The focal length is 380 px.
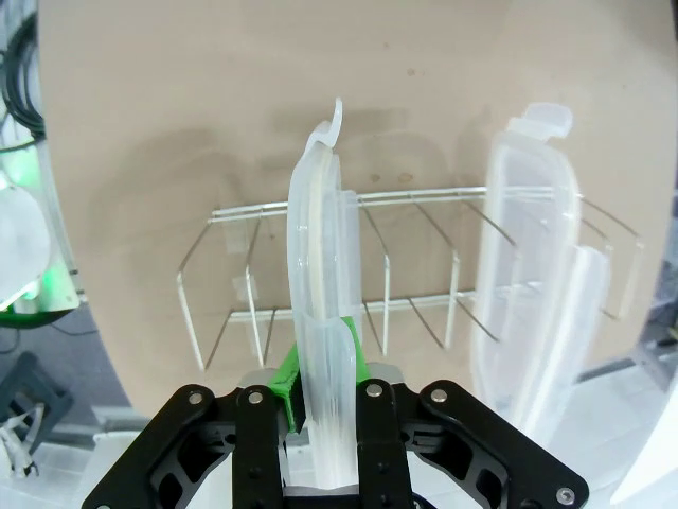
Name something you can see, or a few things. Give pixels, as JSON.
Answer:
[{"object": "clear plastic lid", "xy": [319, 266]}]

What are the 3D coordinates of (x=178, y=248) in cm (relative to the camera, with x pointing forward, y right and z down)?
(28.7, -12.6, -1.1)

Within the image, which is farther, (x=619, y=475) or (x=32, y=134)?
(x=619, y=475)

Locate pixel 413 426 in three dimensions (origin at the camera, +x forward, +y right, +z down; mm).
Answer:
(102, 21, 47)

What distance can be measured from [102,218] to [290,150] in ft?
0.537

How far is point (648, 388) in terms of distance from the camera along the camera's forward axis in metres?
1.407

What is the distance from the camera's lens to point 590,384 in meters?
1.538

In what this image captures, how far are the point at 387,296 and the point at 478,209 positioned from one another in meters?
0.102

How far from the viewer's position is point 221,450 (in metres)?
0.108

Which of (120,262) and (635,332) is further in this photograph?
(635,332)

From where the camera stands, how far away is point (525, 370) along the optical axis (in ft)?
0.561

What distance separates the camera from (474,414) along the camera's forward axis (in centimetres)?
9.5

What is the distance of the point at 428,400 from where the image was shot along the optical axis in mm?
103

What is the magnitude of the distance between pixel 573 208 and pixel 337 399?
0.385 ft

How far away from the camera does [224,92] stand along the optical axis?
244 millimetres

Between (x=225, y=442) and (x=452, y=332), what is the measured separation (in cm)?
27.0

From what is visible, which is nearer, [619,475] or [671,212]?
[671,212]

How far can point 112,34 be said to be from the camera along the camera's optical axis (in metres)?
0.216
